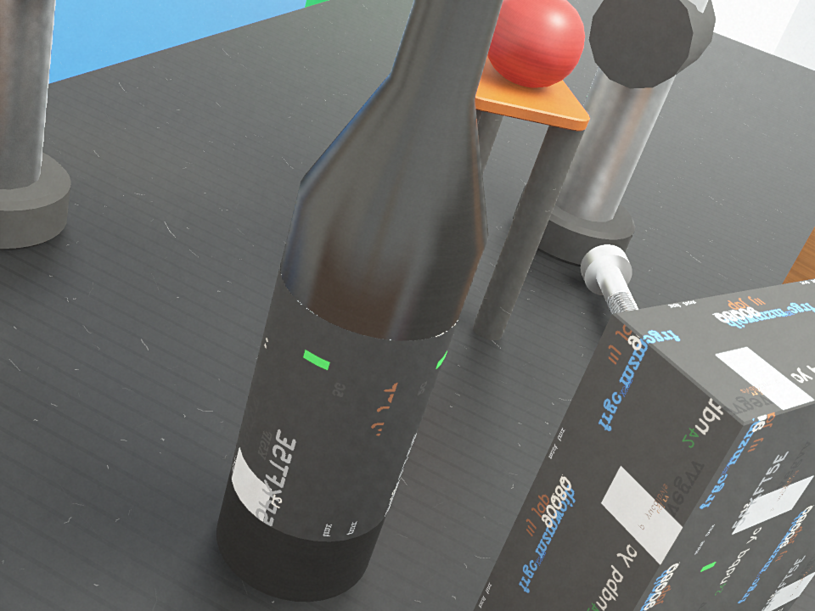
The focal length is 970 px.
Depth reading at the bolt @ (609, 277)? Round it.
75 cm
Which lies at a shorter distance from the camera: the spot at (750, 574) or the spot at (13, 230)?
the spot at (750, 574)
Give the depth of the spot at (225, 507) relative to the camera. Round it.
45 cm
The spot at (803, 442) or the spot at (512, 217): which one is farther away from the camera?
the spot at (512, 217)
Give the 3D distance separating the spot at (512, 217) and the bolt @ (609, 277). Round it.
14 cm
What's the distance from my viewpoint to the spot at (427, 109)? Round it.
34 cm
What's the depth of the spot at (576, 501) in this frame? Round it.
37 cm
